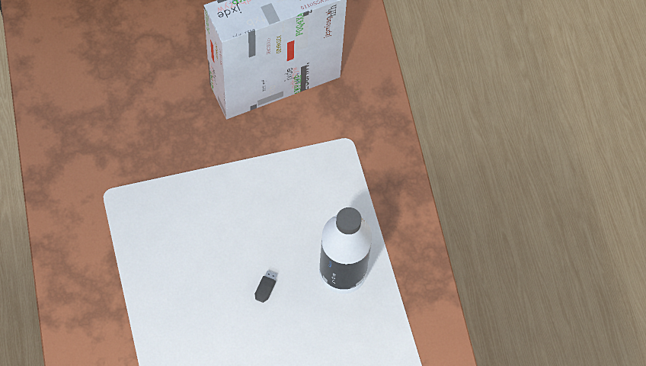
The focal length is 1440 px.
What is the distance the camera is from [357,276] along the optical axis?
1.801 metres

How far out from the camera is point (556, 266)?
2729 mm

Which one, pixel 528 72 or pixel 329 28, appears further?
pixel 528 72

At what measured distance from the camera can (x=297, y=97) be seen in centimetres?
196.9

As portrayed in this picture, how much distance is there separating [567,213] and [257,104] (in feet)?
3.334

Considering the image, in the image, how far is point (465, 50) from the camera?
2936mm

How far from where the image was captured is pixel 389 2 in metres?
2.982

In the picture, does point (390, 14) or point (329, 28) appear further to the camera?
point (390, 14)

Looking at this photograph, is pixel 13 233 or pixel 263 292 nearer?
pixel 263 292

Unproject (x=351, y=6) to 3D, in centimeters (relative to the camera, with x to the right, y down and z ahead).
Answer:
(4.1, -25.0, 203.7)

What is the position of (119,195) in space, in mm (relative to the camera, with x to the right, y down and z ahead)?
(-268, 17, 1893)

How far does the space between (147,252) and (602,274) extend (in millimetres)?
1154

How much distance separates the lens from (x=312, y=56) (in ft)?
6.239

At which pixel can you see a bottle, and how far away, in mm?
(345, 252), 1733 mm

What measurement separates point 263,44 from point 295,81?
0.436 feet

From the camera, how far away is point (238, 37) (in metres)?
1.779

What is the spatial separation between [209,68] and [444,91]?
1.046 meters

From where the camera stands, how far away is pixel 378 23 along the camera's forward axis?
2026 mm
